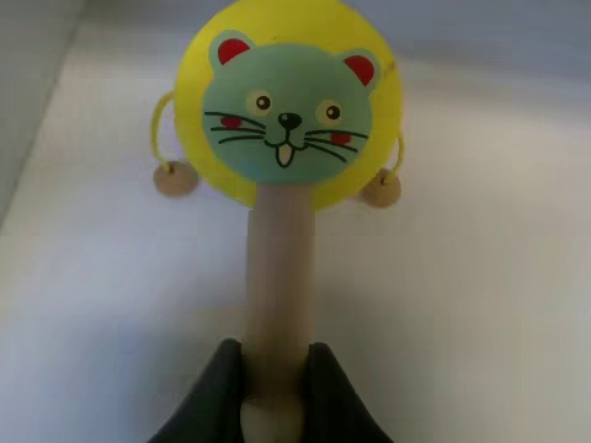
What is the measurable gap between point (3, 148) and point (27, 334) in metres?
0.057

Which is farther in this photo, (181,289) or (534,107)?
(534,107)

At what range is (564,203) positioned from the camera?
0.139 m

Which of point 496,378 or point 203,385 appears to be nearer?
point 203,385

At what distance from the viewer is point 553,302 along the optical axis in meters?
0.127

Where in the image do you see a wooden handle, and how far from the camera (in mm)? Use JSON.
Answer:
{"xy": [278, 277], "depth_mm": 92}

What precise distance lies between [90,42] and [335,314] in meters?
0.129

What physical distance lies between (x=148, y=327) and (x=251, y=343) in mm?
41

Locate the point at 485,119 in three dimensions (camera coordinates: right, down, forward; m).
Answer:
(0.067, -0.036, 0.147)

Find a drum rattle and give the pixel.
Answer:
(288, 108)

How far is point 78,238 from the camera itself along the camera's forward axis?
0.121m

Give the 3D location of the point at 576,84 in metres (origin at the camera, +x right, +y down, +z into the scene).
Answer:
(0.104, -0.051, 0.155)

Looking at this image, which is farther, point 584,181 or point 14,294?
point 584,181

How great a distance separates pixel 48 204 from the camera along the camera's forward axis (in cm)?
12.3

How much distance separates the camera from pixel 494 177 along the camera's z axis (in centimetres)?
14.0

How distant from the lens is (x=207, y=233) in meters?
0.125

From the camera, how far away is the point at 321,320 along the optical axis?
12.0cm

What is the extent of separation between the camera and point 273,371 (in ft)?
0.289

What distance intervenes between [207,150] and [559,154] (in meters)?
0.124
